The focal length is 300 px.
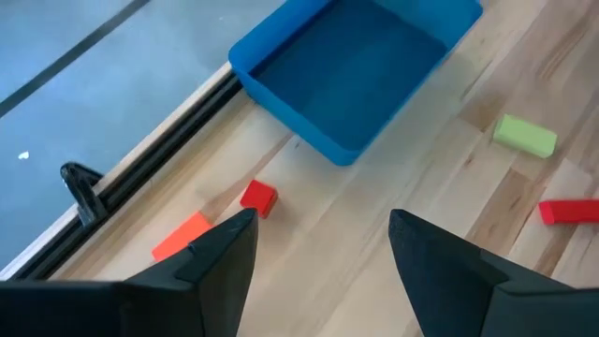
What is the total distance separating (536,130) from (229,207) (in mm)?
366

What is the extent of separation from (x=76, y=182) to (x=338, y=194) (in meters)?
0.28

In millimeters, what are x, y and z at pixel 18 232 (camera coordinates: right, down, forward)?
(-1115, 242, 1181)

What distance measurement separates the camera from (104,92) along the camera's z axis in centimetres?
137.4

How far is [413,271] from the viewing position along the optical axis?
0.09m

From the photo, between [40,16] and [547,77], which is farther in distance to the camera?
[40,16]

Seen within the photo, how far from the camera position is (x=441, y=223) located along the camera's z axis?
13.04 inches

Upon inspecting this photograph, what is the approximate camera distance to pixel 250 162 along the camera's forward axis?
359mm

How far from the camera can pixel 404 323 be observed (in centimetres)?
29.6

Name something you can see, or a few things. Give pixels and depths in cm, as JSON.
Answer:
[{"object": "red cube", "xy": [259, 197], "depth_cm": 31.5}, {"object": "orange block", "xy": [182, 235], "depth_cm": 30.1}]

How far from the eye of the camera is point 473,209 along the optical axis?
33.6 centimetres

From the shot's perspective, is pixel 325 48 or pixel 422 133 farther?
pixel 325 48

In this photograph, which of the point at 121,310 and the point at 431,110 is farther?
the point at 431,110

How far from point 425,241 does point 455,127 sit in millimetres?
335

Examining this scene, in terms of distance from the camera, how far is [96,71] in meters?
1.41

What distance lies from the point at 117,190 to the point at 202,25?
1.40 meters

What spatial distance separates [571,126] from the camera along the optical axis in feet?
1.20

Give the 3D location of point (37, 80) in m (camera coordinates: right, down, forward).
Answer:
(-1.233, -0.422, 1.402)
